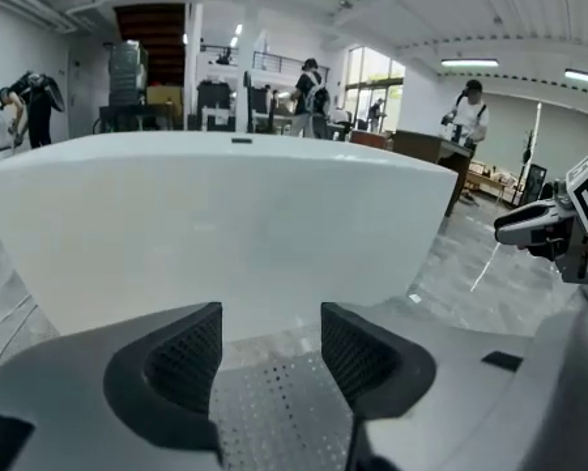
In this picture, how far from the camera is pixel (401, 255)?
a) 35.4 centimeters
b) 67.3 centimeters
b) 67.3 centimeters
What's the distance to pixel (295, 124) from the camera position?
a) 248.3 centimeters
b) 119.4 centimeters
c) 358.1 centimeters
d) 172.2 centimeters
a) 248.3 centimeters
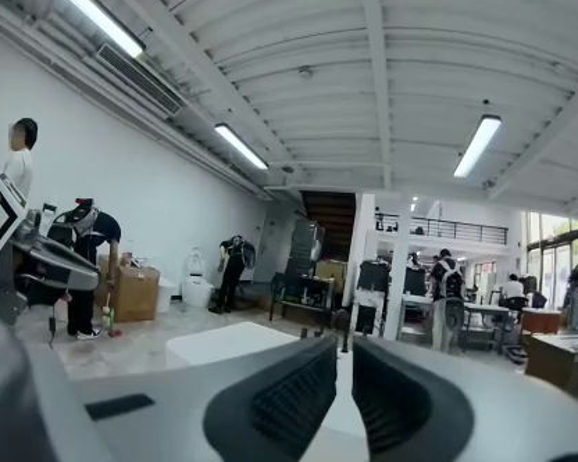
In this picture, how far from the camera is pixel (293, 235)?
a) 428.8 centimeters
b) 751.8 centimeters
a) 428.8 centimeters
What's the distance to pixel (418, 192) from the camera position?
a) 1377.0 centimeters
b) 651.9 centimeters
c) 146.1 centimeters
d) 308.6 centimeters
d) 308.6 centimeters
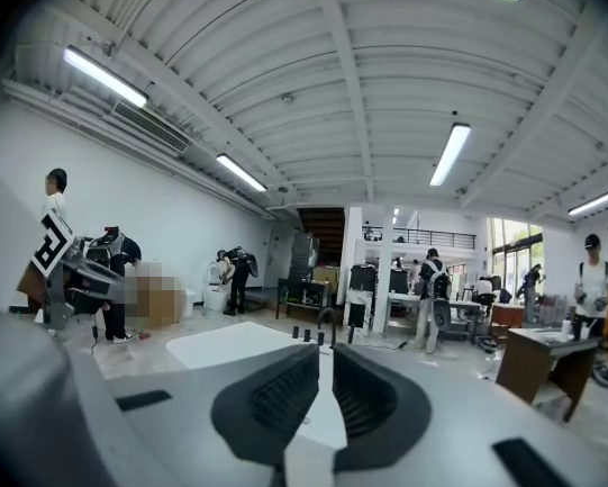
In this picture, how far from the camera is pixel (259, 301)?
a) 551.8 centimeters
b) 1130.5 centimeters
c) 789.9 centimeters
d) 385.5 centimeters
d) 385.5 centimeters
What's the distance to pixel (345, 215) from the camera position?
a) 392.3 centimeters
b) 255.8 centimeters
a) 392.3 centimeters
